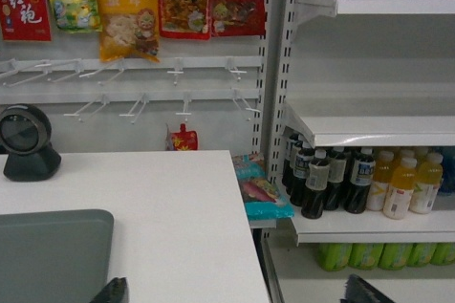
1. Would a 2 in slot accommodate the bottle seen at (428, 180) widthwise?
no
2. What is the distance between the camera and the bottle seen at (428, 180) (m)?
1.088
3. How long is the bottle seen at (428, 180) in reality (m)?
0.182
